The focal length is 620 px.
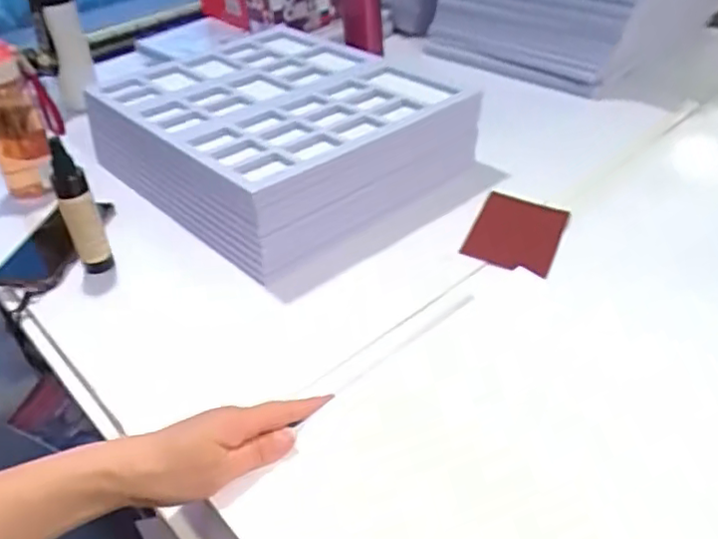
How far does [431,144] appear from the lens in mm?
771

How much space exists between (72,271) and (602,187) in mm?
674

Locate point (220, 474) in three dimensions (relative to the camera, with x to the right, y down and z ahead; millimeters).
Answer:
(-92, 136, 409)

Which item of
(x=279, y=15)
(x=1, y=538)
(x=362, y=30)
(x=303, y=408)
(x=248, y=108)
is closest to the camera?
(x=1, y=538)

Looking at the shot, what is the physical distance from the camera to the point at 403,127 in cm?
72.8

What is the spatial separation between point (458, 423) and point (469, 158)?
41.7 cm

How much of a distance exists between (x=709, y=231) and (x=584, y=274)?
0.646 feet

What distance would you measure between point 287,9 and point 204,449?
3.550ft

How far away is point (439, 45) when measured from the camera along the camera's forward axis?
1.287 m

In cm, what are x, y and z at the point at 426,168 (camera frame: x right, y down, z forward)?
(8.5, -12.7, 78.6)

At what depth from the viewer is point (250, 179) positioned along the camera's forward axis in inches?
25.45

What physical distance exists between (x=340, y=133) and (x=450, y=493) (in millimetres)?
428

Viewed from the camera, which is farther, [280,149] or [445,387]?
[280,149]

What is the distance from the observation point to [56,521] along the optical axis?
0.379m

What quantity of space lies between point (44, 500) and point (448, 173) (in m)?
0.603

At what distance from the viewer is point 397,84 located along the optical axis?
0.871m

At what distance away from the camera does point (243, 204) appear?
0.623m

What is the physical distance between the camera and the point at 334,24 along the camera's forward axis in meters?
1.355

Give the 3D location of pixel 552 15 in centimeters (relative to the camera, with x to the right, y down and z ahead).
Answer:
(41.8, -54.9, 135.2)

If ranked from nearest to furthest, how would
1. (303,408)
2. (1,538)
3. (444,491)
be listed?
(1,538) → (303,408) → (444,491)

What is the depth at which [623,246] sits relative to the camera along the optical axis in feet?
2.480

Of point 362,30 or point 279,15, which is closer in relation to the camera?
point 362,30
